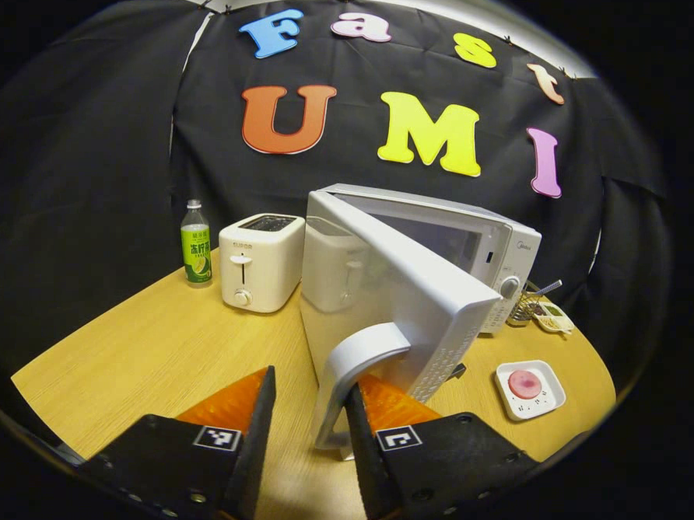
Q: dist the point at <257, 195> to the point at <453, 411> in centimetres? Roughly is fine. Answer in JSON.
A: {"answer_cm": 74}
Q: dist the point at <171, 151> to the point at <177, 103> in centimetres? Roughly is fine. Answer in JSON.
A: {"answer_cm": 21}
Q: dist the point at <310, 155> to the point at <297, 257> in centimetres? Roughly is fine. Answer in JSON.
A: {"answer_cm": 39}
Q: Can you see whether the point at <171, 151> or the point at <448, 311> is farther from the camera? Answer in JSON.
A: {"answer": "point at <171, 151>"}
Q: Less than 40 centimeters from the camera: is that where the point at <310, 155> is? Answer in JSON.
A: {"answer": false}
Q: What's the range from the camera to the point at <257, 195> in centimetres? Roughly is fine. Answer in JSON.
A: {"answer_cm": 68}
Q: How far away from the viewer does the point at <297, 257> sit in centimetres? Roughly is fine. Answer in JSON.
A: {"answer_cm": 47}
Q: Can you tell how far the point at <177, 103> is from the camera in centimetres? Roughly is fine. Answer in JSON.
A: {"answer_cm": 52}
